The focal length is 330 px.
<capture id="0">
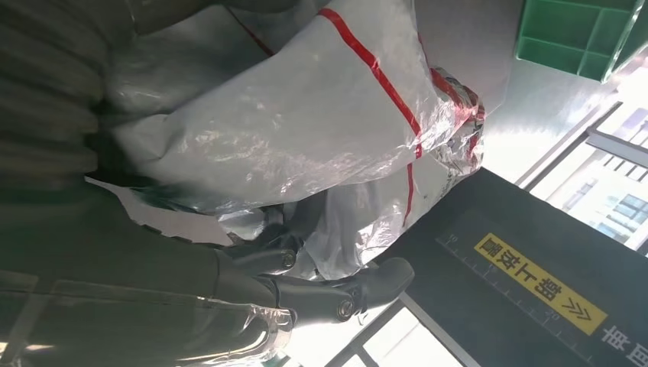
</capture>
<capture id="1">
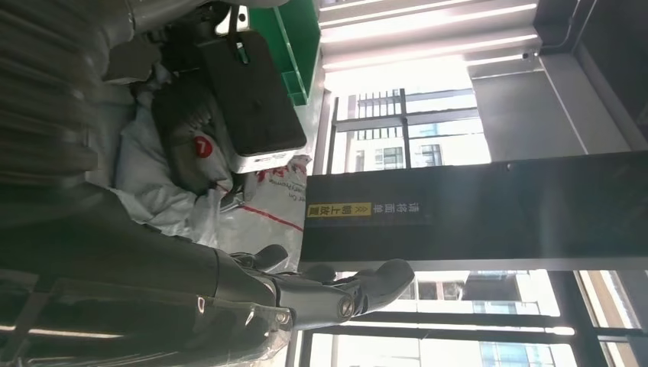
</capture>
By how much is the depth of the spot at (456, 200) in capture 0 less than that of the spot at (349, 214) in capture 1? 152 millimetres
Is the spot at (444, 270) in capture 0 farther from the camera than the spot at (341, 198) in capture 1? no
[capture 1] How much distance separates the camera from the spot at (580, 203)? 395 millimetres
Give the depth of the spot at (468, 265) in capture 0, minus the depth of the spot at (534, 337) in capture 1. -2263 millimetres
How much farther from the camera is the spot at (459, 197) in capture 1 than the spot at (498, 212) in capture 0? 146 millimetres
